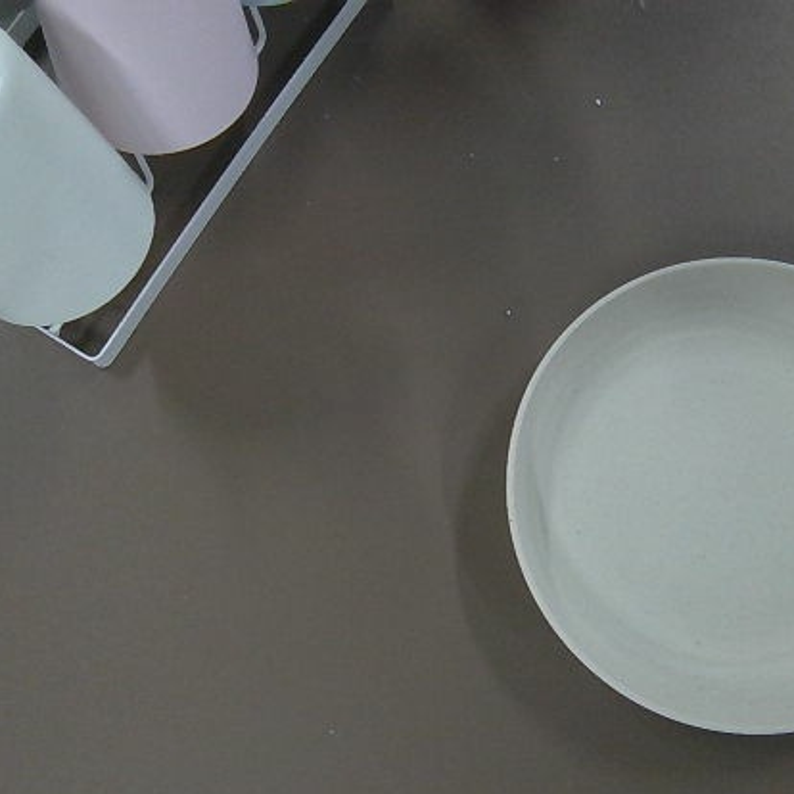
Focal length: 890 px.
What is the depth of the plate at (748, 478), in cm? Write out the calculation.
Actual span: about 19.9 cm
Opposite edges: (746, 259), (746, 733)
Apparent span = 733 - 259 = 474 px
Distance = focal length * actual span / apparent span = 890 * 19.9 / 474 = 37.4 cm
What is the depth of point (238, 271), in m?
0.413
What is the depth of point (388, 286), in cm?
41.1
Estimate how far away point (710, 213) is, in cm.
41.1
